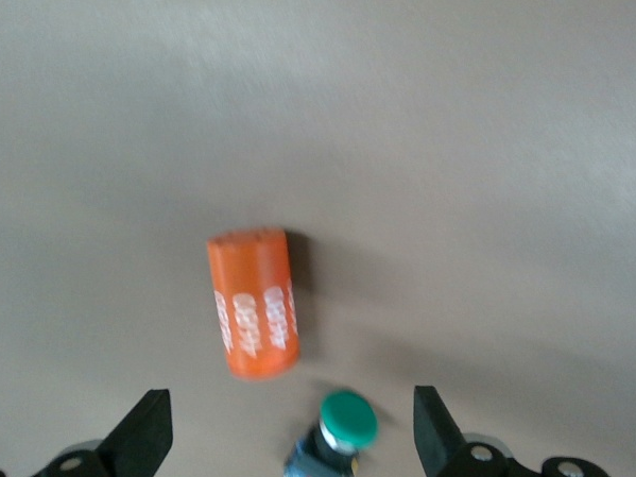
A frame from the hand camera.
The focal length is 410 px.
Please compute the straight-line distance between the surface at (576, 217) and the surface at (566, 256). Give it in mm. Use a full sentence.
A string stretched from the surface at (576, 217) to the surface at (566, 256) would measure 21 millimeters.
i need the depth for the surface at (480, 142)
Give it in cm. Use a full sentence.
The range from the camera to the surface at (480, 142) is 21.3 centimeters.
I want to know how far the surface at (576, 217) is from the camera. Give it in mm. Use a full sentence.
The estimated depth of the surface at (576, 217) from the camera is 210 millimeters.
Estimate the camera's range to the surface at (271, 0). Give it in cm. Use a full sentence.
The surface at (271, 0) sits 22.1 centimeters from the camera.
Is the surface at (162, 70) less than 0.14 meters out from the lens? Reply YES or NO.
NO
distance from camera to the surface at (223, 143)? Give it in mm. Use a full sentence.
The camera sees the surface at (223, 143) at a depth of 249 millimeters.
